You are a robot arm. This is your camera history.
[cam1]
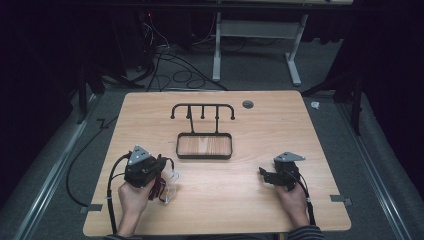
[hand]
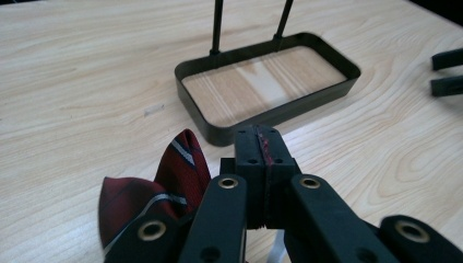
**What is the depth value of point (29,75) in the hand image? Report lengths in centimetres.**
25.6 cm

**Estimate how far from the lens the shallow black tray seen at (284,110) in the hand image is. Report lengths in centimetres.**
23.2 cm

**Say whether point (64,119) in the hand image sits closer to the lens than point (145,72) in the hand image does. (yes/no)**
yes

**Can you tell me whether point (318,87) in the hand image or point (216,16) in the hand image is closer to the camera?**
point (216,16) in the hand image

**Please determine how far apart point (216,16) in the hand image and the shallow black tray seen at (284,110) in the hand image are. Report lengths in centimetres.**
11.1 cm

